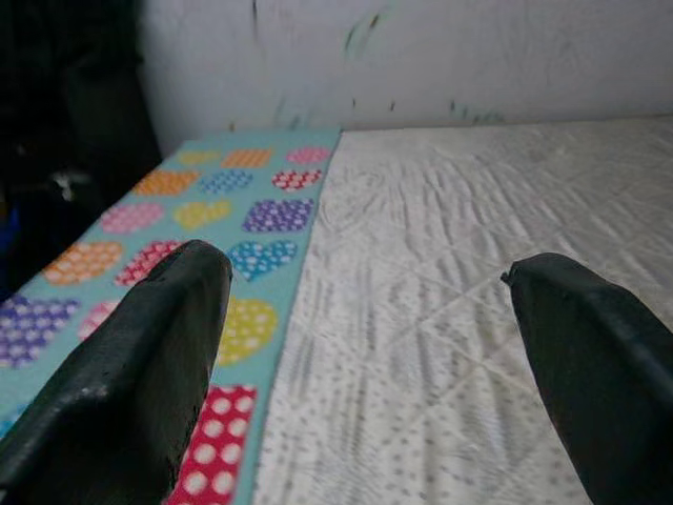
Operator: Who is nearer to the camera, point <616, 314> or point <273, 350>?
Robot: Point <616, 314>
Operator: i need the depth for point <343, 230>
Robot: 81.6 centimetres
Operator: Note to self: check how much farther point <589, 154> is from the camera than point <90, 340>.
Robot: 99.6 centimetres
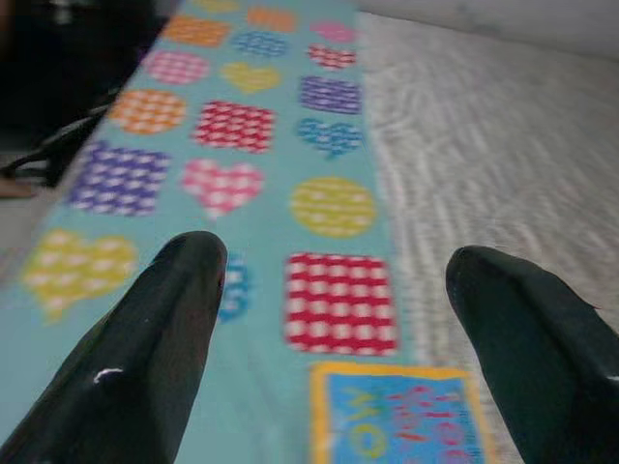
Operator: Who is nearer to the camera, point <289, 57> or point <373, 145>?
Robot: Point <373, 145>
Operator: i need the depth for point <330, 447>
Robot: 36.7 centimetres
Operator: Note to self: check how much farther point <387, 420> is from the camera than point <516, 427>.
Robot: 32.1 centimetres
